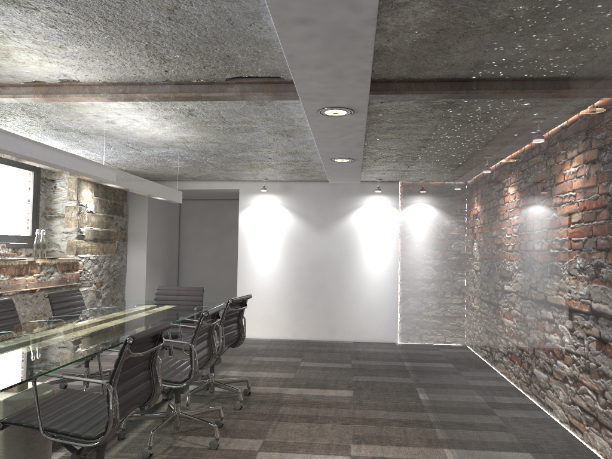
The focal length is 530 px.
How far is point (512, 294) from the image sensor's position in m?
2.00

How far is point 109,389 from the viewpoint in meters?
2.15

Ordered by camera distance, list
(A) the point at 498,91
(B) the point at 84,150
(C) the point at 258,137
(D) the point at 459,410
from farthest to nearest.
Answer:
(B) the point at 84,150 > (C) the point at 258,137 > (D) the point at 459,410 > (A) the point at 498,91

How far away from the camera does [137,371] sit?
2.50 m

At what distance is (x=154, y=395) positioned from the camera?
2654 millimetres

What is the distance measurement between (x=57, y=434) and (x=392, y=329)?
533 centimetres

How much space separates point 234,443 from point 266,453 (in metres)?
0.26

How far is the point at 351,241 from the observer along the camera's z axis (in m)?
7.13

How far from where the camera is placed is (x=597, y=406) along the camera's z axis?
4.27 feet

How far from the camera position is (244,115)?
3.73 m

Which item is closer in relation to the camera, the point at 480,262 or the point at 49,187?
the point at 480,262

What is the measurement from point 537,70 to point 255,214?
5.70 metres

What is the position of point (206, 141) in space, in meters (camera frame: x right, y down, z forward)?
(-0.88, -0.78, 4.66)

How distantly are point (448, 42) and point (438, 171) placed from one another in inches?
60.1

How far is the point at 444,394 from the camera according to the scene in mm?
3421

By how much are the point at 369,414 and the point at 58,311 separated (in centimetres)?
254

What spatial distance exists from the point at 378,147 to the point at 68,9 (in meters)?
3.13

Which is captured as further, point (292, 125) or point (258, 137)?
point (258, 137)

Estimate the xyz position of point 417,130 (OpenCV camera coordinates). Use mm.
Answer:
(864, -767, 4111)

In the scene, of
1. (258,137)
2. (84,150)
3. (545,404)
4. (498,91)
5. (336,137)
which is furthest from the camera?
(84,150)

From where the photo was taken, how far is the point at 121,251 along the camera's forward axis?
722cm

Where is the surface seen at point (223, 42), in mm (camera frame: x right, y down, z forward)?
(-377, -857, 2433)

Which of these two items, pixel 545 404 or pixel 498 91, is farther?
pixel 498 91
